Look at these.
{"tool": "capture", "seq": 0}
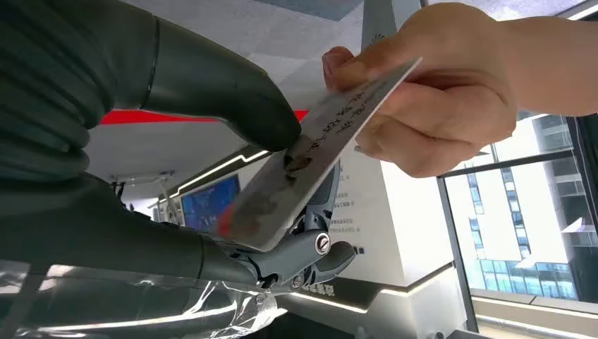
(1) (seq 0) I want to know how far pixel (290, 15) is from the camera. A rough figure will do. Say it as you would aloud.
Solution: one hundred eighty-seven centimetres
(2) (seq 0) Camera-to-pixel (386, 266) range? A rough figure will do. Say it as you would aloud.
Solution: three hundred twenty-seven centimetres
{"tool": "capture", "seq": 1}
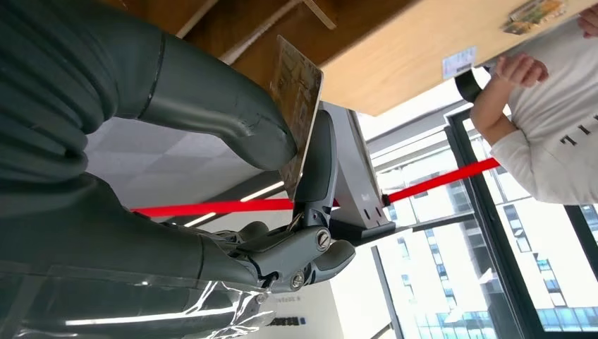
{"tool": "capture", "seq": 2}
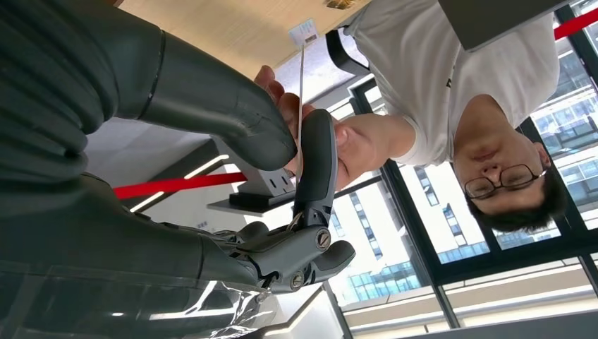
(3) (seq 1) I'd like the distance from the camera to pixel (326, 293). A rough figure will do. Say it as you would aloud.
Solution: three hundred twenty-six centimetres
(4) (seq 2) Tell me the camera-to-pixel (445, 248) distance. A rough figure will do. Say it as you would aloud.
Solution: three hundred fifty-one centimetres
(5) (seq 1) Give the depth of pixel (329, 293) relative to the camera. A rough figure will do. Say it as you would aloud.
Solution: three hundred twenty-four centimetres
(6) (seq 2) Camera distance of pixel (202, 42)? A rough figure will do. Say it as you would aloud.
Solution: fifty-two centimetres
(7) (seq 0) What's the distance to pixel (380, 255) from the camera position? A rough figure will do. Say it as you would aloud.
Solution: three hundred thirty-two centimetres
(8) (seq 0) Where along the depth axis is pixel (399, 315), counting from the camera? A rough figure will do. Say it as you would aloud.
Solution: three hundred seventeen centimetres
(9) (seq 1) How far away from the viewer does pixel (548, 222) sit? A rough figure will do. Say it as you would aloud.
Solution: three hundred centimetres
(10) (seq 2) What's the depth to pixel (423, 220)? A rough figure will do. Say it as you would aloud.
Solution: three hundred sixty-two centimetres
